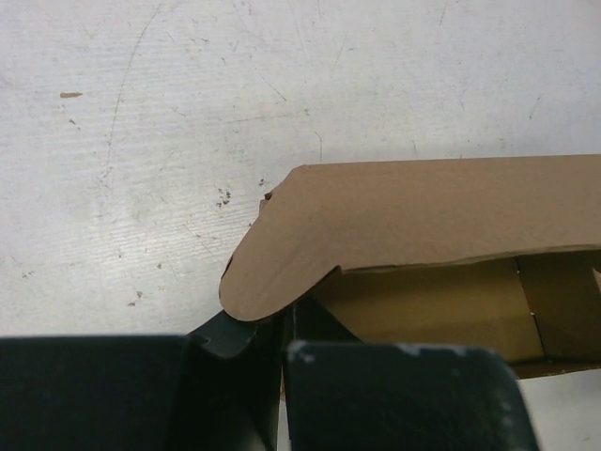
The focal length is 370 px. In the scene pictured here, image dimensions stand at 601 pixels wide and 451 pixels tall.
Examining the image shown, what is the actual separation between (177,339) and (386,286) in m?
0.221

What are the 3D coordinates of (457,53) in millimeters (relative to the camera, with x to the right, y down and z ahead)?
(120, -133, 275)

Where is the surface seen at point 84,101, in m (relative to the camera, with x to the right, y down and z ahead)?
(-0.131, -0.078, 0.223)

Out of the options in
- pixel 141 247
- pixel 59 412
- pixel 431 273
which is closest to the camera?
pixel 59 412

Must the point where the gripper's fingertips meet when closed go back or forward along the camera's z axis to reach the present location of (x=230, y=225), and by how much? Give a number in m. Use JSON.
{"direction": "forward", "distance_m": 0.080}

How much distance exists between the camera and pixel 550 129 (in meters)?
0.282

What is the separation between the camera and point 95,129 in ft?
0.730

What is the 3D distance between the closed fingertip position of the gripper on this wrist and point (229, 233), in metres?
0.089

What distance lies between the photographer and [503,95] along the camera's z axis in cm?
27.8

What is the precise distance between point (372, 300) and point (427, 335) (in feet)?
0.144

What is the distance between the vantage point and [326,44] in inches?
10.11

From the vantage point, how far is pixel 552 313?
0.767ft

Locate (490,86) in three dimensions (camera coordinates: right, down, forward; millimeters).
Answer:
(145, -108, 277)

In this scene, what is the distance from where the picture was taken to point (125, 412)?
0.097 feet

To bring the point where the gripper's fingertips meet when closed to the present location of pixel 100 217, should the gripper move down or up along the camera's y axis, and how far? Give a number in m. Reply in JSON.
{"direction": "up", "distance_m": 0.024}

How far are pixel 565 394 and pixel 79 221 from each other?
0.340m

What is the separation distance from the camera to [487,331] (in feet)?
0.806

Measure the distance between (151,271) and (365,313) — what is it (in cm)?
13.6

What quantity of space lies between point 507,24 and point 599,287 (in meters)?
0.211

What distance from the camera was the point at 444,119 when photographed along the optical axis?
0.266 metres

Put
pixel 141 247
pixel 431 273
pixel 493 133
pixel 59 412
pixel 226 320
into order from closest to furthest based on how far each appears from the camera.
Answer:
pixel 59 412, pixel 226 320, pixel 141 247, pixel 431 273, pixel 493 133

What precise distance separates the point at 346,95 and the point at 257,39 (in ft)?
0.233

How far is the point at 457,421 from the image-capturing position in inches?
1.16

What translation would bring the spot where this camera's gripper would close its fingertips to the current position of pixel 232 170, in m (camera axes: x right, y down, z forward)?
(-0.037, -0.055, 0.085)

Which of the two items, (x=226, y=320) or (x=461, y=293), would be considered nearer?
(x=226, y=320)

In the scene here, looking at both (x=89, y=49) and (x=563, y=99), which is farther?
(x=563, y=99)

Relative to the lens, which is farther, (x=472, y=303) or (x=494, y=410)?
(x=472, y=303)
